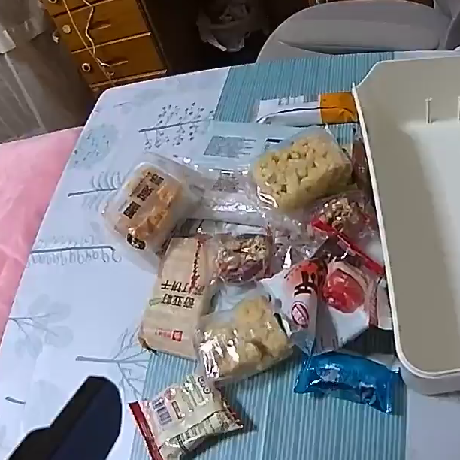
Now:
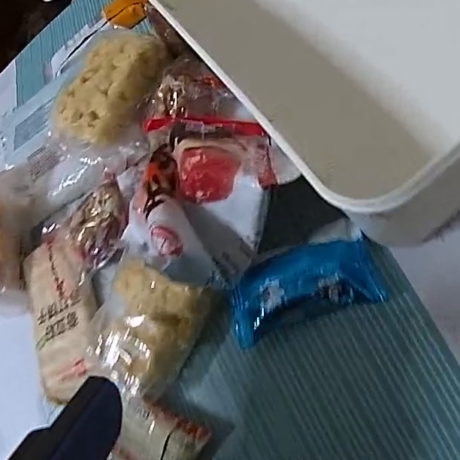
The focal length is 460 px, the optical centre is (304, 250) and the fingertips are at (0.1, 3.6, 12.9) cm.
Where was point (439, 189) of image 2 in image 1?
[455, 380]
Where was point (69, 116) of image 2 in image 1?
[266, 175]
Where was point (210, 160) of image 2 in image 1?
[349, 287]
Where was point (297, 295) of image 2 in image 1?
[345, 382]
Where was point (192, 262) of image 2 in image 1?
[305, 334]
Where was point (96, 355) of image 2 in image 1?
[200, 339]
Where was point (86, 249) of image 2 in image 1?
[228, 268]
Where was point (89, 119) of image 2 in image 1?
[279, 189]
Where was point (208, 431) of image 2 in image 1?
[241, 423]
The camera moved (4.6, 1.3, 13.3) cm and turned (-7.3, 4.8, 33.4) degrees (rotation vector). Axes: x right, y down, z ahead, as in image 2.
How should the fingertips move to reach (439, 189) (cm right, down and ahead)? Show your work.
Same point in image 1: (455, 380)
Lens distortion: too large to triangulate
Depth ~ 17.0 cm
Right of the camera ~ 5.2 cm
Down from the camera ~ -2.3 cm
From the fingertips = (right, down, depth) - fingertips = (5.2, -2.3, 17.0) - (0.1, 3.6, 12.9) = (5.1, -5.9, 4.1) cm
Would the fingertips close on that exact spot? no
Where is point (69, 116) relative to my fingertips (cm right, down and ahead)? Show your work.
Same point in image 1: (266, 175)
Lens distortion: too large to triangulate
Depth ~ 27.9 cm
Right of the camera ~ -16.2 cm
Down from the camera ~ -9.2 cm
From the fingertips = (right, down, depth) - fingertips = (-16.2, -9.2, 27.9) - (0.1, 3.6, 12.9) = (-16.3, -12.8, 15.0) cm
Would the fingertips close on that exact spot? no
